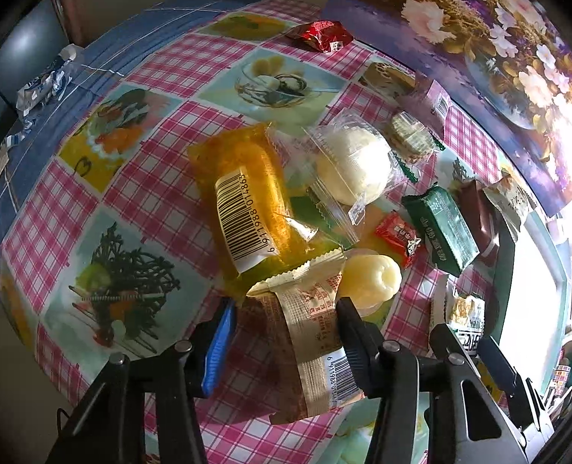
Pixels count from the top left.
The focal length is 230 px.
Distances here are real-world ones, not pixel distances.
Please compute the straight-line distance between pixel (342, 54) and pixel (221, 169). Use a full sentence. Pixel (221, 169) lies at a distance from pixel (342, 54) of about 0.257 m.
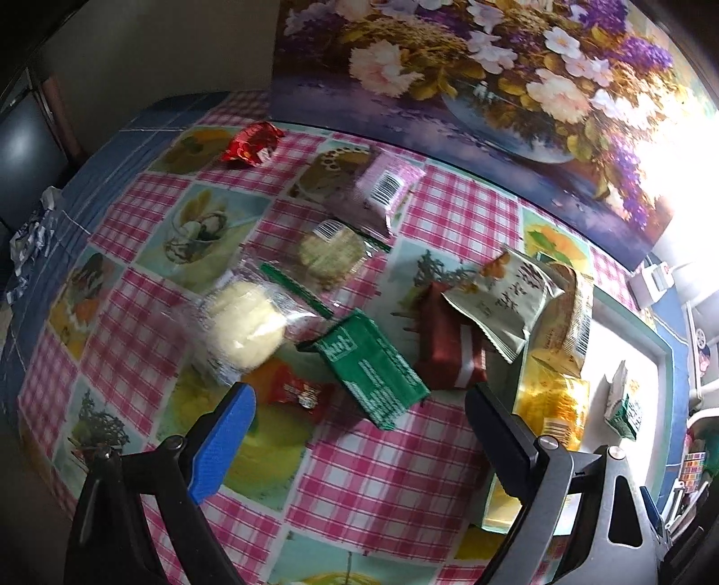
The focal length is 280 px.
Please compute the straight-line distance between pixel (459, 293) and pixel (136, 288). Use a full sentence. Pixel (136, 288) lies at a distance from pixel (459, 293) of about 0.284 m.
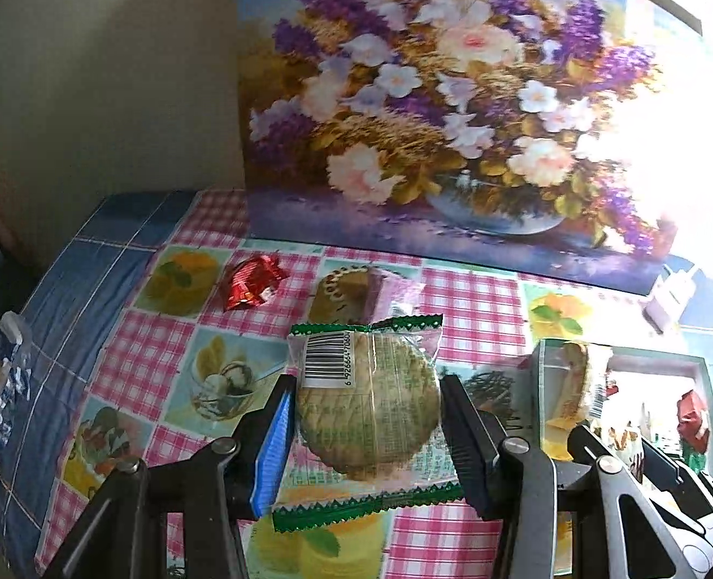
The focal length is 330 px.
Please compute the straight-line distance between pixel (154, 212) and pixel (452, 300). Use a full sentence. Pixel (452, 300) lies at a distance from pixel (154, 212) of about 0.511 m.
